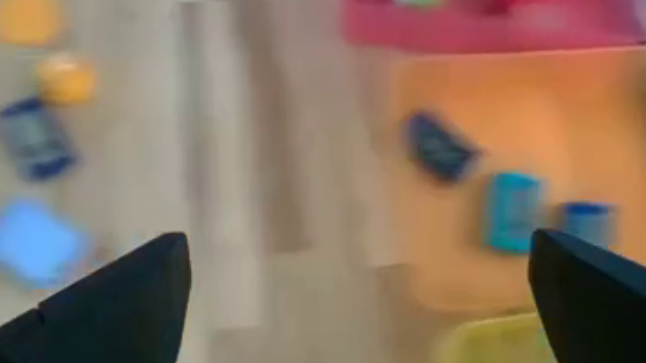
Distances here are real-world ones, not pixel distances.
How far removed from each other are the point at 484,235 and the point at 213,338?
0.222 metres

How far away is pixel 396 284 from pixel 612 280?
0.369m

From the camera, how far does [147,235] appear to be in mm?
437

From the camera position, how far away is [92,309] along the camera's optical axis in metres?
0.073

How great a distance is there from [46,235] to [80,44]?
0.172 metres

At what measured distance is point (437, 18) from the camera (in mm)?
492

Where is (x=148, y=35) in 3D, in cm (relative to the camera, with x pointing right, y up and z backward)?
(-14.9, 12.5, -49.0)

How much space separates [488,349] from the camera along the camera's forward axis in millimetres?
439

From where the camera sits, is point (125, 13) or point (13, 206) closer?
point (13, 206)

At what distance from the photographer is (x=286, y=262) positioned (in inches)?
17.42

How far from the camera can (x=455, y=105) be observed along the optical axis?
498mm

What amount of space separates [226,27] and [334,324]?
26.4 cm

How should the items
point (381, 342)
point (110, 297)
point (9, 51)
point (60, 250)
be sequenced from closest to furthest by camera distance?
point (110, 297), point (60, 250), point (381, 342), point (9, 51)

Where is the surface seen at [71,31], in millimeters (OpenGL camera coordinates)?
(-214, 127, -483)

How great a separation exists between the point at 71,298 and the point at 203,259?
0.367m

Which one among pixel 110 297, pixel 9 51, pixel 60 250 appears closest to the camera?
pixel 110 297

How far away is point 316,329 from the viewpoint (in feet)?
1.411

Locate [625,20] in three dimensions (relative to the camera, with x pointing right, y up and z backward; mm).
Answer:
(270, 144, -513)

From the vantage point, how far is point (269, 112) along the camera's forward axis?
48.0cm

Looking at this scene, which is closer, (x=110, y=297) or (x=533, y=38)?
(x=110, y=297)

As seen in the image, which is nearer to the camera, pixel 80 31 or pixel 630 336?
pixel 630 336

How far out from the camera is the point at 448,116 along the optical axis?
495 millimetres

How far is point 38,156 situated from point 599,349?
433 millimetres
